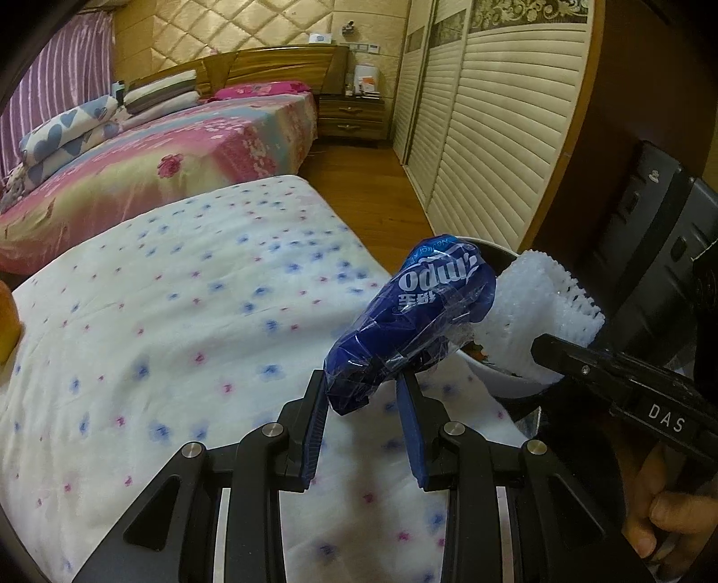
the spot at pixel (339, 258) depth estimate: 23.5 cm
the spot at pixel (220, 196) depth estimate: 30.0 cm
the spot at pixel (147, 397) depth estimate: 13.1 cm
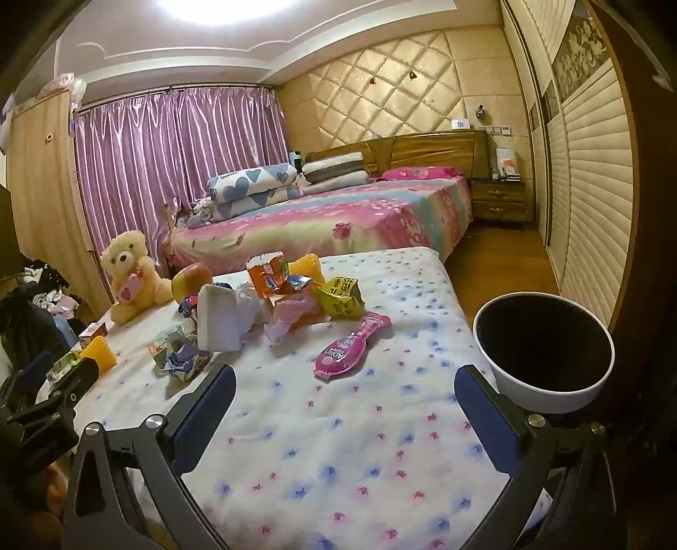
the spot at pixel (219, 160) depth estimate: 244.8 cm
the spot at pixel (288, 383) depth estimate: 23.9 cm
the spot at pixel (465, 138) depth estimate: 196.7 cm
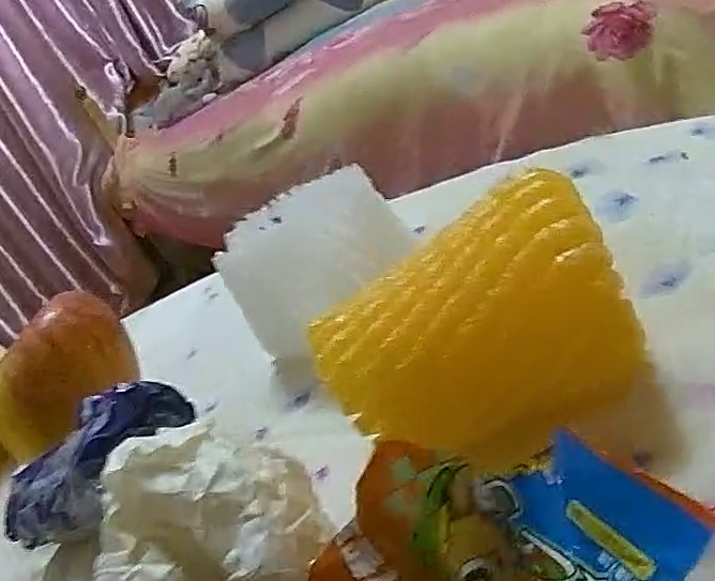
the spot at pixel (528, 230) depth estimate: 14.8 cm
the spot at pixel (21, 16) depth estimate: 212.3 cm
the spot at pixel (116, 286) depth estimate: 241.2 cm
